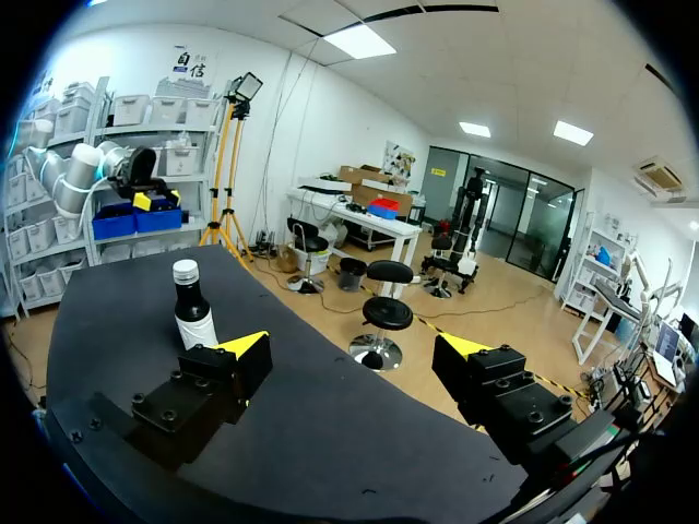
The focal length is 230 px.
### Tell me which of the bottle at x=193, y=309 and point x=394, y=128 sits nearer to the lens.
The bottle at x=193, y=309.

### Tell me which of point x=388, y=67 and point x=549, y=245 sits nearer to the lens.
Point x=388, y=67.

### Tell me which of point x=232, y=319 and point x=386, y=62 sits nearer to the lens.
Point x=232, y=319.

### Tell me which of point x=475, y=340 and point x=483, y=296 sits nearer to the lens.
Point x=475, y=340.

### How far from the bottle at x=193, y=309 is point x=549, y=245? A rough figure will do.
5.5 m.

